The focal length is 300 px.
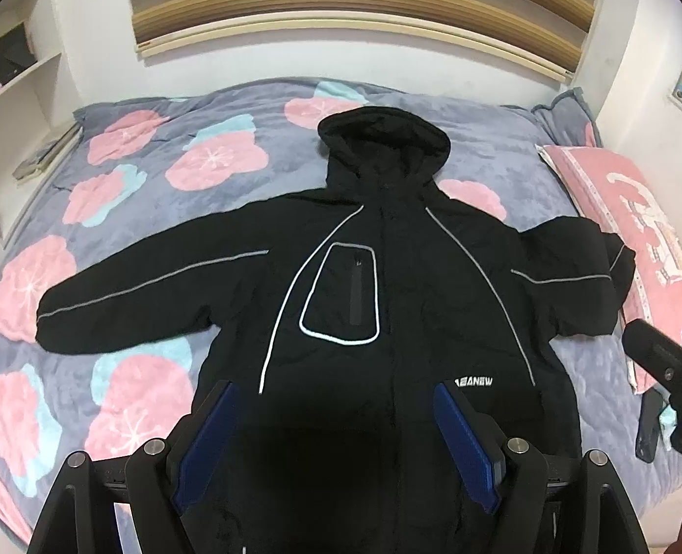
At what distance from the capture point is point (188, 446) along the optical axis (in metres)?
0.069

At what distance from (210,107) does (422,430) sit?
93.2 centimetres

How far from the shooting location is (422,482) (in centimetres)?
28.2

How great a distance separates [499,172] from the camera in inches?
25.61

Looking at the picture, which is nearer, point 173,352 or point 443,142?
point 173,352

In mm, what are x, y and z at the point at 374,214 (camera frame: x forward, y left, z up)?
(518, -57, 108)

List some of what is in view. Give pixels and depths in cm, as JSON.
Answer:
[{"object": "grey blanket", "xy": [149, 197], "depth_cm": 53.6}, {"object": "large black hooded jacket", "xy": [395, 310], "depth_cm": 41.9}]

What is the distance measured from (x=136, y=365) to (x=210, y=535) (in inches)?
10.20

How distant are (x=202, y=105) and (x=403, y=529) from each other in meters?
1.060

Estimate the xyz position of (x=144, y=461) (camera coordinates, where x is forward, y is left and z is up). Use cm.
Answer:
(5.9, 5.5, -5.0)

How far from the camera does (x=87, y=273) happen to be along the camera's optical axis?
16.36 inches

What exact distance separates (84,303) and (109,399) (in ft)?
0.591

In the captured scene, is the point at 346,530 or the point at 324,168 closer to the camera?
the point at 346,530

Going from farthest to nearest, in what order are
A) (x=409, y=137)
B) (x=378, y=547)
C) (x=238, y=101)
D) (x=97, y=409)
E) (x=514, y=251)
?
(x=238, y=101) > (x=409, y=137) > (x=514, y=251) > (x=97, y=409) > (x=378, y=547)

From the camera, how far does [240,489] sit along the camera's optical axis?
0.873 ft

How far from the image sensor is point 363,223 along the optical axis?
1.665 feet

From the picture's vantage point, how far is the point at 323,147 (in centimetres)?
63.6

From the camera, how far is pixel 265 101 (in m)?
0.724
